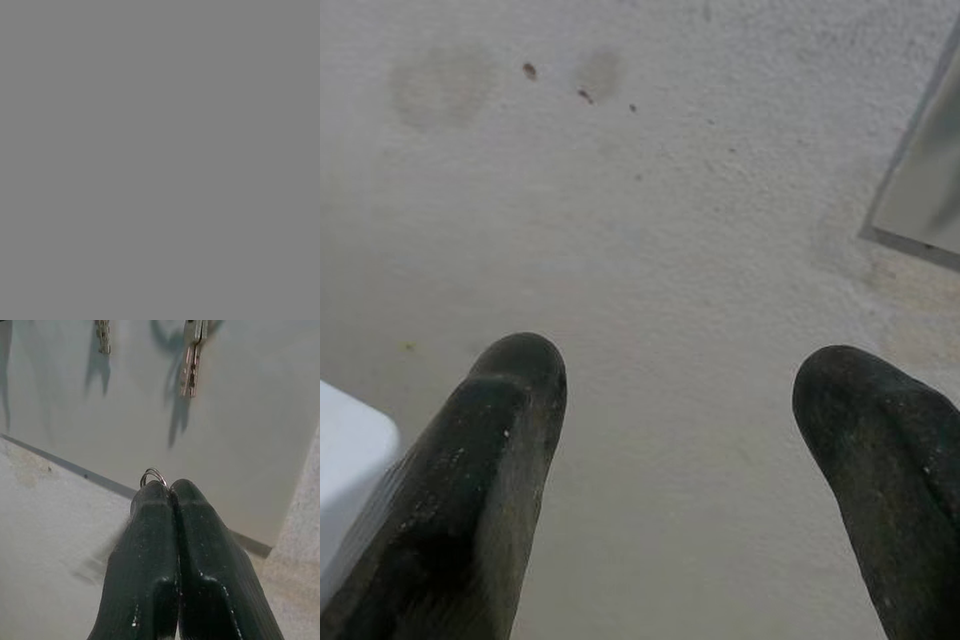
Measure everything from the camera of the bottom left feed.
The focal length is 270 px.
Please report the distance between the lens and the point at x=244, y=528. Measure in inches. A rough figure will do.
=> About 6 in
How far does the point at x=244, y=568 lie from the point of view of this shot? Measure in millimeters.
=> About 64 mm
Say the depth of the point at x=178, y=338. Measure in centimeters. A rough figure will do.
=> About 14 cm
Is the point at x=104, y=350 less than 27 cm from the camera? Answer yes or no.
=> Yes
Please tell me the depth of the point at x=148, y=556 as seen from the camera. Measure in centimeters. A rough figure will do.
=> About 6 cm
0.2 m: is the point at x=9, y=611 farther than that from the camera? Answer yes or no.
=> Yes
